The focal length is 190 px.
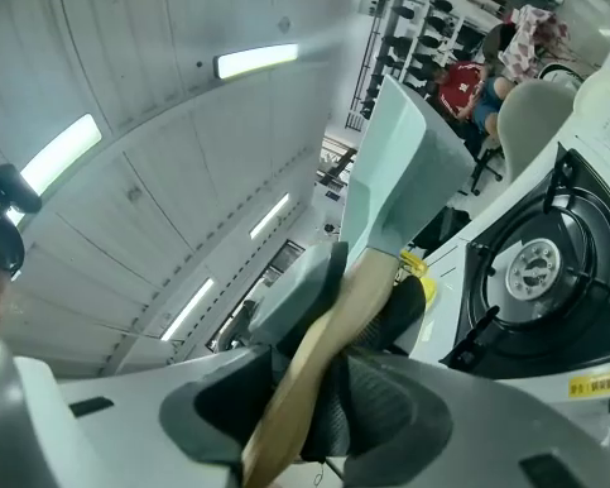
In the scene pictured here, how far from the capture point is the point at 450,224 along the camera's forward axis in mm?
835

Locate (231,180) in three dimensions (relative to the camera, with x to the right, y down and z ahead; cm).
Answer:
(-103.9, -91.8, 257.9)

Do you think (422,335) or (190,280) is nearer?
(422,335)

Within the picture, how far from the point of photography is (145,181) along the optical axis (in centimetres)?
144.6

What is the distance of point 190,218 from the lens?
2.216 metres

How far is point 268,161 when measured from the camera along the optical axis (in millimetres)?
3106

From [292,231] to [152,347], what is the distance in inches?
147.16

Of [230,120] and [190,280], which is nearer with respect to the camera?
[230,120]

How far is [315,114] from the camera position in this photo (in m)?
3.429

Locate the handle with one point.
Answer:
[317,364]

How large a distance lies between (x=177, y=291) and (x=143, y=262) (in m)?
0.689

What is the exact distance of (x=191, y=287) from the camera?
2.867 m

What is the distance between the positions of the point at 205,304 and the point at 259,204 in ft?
7.576

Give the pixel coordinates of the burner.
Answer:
(546, 268)

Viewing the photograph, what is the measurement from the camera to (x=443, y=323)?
1.050ft

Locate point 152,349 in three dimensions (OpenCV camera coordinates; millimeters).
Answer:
(-2625, 1761, 2461)

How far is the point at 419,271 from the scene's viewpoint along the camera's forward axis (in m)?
0.518

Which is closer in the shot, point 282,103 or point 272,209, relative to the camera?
point 282,103

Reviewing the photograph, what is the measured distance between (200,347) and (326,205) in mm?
4421
